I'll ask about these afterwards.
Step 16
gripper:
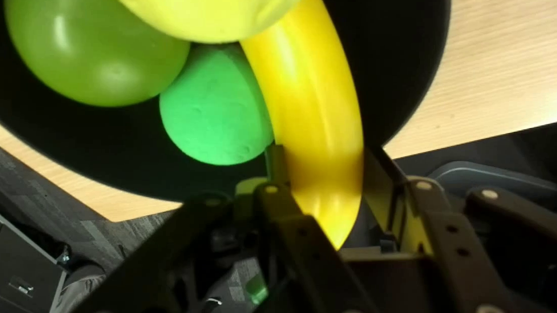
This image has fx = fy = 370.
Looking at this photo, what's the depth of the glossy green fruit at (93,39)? Depth: 125 mm.
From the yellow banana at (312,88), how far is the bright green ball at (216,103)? Looks like 46 mm.
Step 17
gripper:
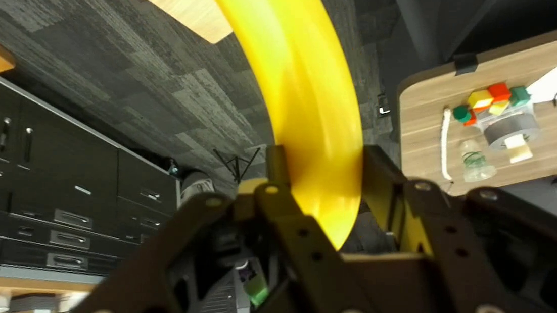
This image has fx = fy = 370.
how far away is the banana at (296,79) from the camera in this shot About 138 mm from the camera.
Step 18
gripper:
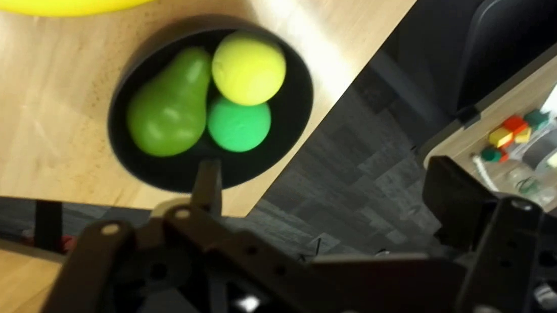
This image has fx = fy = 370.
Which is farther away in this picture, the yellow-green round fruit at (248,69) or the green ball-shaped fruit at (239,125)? The farther one is the green ball-shaped fruit.
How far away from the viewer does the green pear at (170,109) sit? Looks like 298 mm.
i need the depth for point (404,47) Estimated at 1530 mm.
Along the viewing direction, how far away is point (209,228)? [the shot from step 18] About 102 mm from the camera.
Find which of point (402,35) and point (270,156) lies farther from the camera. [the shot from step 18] That would be point (402,35).
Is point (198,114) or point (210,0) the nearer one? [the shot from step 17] Point (210,0) is nearer.
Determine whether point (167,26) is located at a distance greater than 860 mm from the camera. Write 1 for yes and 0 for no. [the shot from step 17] 1
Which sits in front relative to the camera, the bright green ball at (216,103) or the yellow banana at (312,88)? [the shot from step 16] The yellow banana is nearer the lens.
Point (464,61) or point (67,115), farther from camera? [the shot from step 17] Farther: point (67,115)
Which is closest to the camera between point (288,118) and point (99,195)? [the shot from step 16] It looks like point (288,118) is nearer.
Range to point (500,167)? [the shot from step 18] Approximately 1148 mm.
